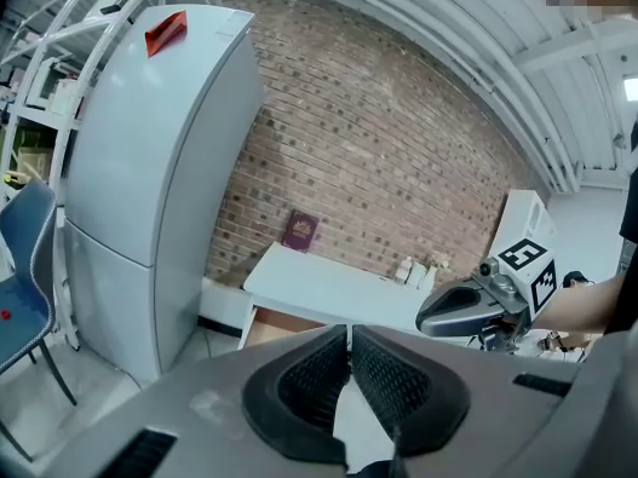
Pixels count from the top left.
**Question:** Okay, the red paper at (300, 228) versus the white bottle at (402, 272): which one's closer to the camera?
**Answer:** The red paper

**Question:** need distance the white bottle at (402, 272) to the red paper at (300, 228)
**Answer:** 734 mm

